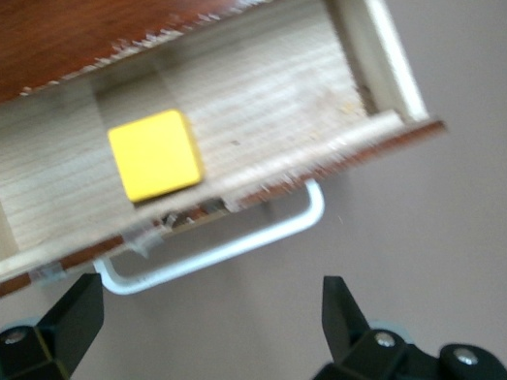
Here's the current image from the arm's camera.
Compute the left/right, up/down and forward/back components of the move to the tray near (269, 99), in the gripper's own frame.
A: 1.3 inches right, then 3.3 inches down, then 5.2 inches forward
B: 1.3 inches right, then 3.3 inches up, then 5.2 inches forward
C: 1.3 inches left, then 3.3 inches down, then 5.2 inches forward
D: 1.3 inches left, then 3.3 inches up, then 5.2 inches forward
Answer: B
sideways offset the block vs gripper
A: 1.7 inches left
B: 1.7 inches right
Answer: A
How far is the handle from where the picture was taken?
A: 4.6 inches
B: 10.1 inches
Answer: B
